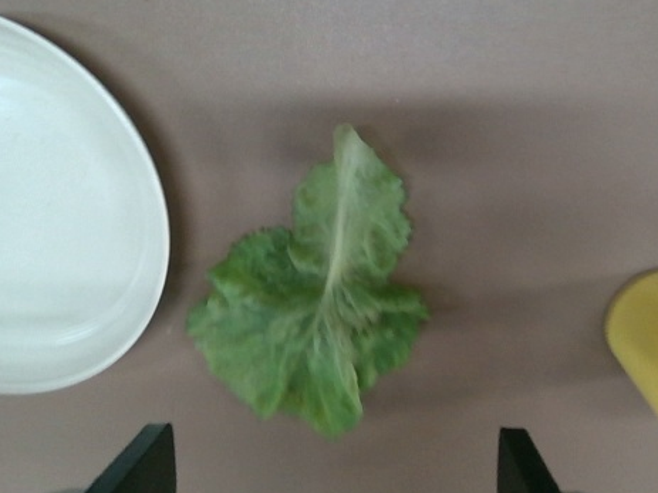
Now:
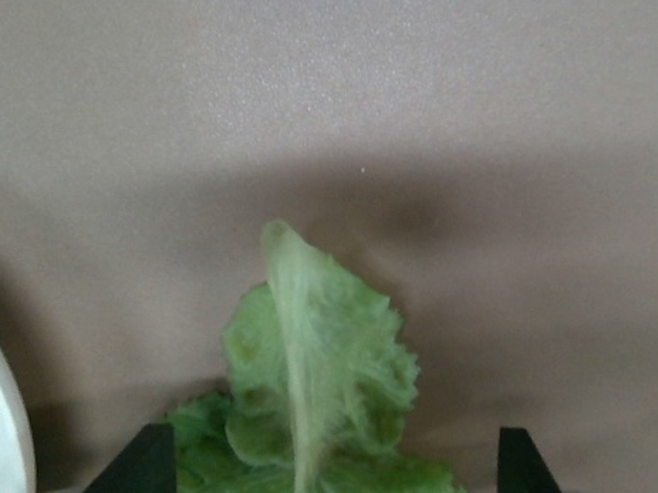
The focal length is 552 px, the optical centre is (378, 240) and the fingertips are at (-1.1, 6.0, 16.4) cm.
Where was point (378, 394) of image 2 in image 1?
[384, 239]
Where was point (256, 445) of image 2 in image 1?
[305, 260]
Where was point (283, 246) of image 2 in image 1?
[347, 138]
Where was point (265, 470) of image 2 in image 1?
[306, 277]
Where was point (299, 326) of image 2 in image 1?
[348, 187]
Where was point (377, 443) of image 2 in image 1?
[378, 269]
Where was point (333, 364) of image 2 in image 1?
[362, 215]
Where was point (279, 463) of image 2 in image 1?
[317, 273]
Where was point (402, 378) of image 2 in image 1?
[399, 233]
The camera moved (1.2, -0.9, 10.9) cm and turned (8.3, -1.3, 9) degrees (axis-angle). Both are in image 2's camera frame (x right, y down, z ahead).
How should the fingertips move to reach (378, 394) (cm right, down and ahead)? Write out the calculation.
In image 1: (384, 239)
Lens distortion: small
With the camera's turn undone = (384, 239) rotated by (-8.3, 1.3, -9) degrees = (403, 317)
Disparity in y = 317 - 394 = -77 px
Pixels from centre = 317 - 240 = 77 px
Depth = (focal length * move down - pixels from centre * move ahead) / disparity = (552 * (-0.9) - 77 * 10.9) / (-77) = (-496.8 - 839.3) / (-77) = -1336.1 / (-77) = 17.4 cm
Right of the camera = (x - centre x) * depth / focal length = (378 - 378) * 17.4 / 552 = 0.0 cm
Down from the camera = (y - centre y) * depth / focal length = (394 - 240) * 17.4 / 552 = 4.9 cm
Offset = (right, down, depth) - fingertips = (0.0, 4.9, 17.4) - (-1.1, 6.0, 16.4) = (1.1, -1.1, 1.0) cm
Would closing now pinch that exact spot? maybe
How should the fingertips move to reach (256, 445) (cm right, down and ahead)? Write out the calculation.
In image 1: (305, 260)
Lens distortion: small
With the camera's turn undone = (305, 260) rotated by (-8.3, 1.3, -9) degrees = (327, 351)
Disparity in y = 351 - 445 = -94 px
Pixels from centre = 351 - 240 = 111 px
Depth = (focal length * move down - pixels from centre * move ahead) / disparity = (552 * (-0.9) - 111 * 10.9) / (-94) = (-496.8 - 1209.9) / (-94) = -1706.7 / (-94) = 18.2 cm
Right of the camera = (x - centre x) * depth / focal length = (256 - 378) * 18.2 / 552 = -4.0 cm
Down from the camera = (y - centre y) * depth / focal length = (445 - 240) * 18.2 / 552 = 6.8 cm
Offset = (right, down, depth) - fingertips = (-4.0, 6.8, 18.2) - (-1.1, 6.0, 16.4) = (-2.9, 0.8, 1.8) cm
Would closing now pinch that exact spot? no
